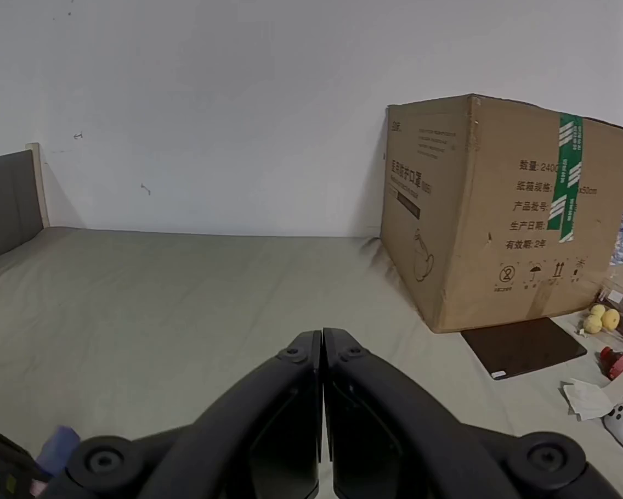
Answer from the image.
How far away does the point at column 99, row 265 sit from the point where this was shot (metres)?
I'd estimate 0.854 m.

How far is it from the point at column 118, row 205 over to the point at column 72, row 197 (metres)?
Close to 0.268 m.

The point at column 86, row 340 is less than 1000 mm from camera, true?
yes

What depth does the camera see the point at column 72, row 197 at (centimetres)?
The point at column 72, row 197 sits about 111.7 cm away.

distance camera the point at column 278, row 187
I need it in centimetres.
Around 112.2 cm.

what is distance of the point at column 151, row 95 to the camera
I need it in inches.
38.2 in.

